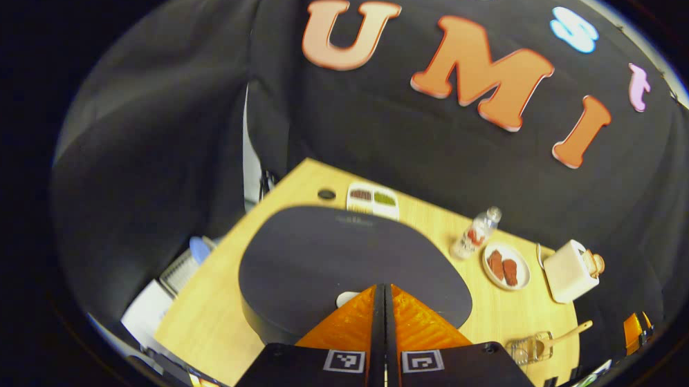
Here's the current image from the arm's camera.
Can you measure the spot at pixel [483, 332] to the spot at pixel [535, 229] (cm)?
46.5cm

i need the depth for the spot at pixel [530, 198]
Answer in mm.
514mm

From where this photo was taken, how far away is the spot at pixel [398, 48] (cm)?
48.9cm

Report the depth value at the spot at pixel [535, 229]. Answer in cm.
53.9cm

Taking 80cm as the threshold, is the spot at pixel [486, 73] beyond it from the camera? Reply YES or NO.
NO

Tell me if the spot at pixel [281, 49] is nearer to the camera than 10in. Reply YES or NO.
NO

